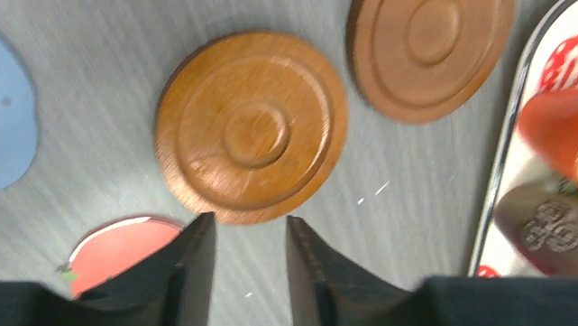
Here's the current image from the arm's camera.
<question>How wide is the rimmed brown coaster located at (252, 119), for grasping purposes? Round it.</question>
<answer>11 cm.</answer>
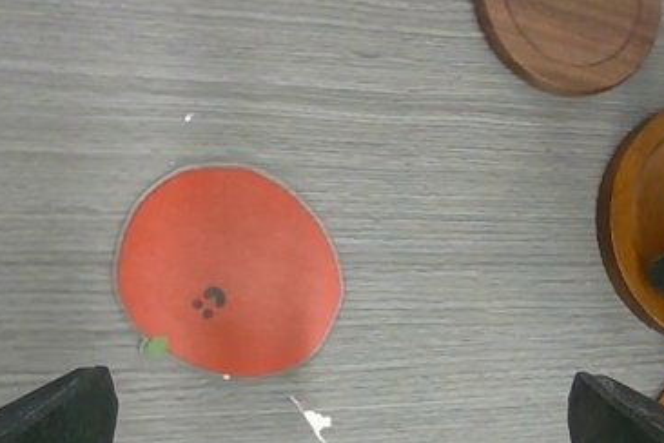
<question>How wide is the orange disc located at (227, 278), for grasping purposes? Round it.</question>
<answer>9 cm.</answer>
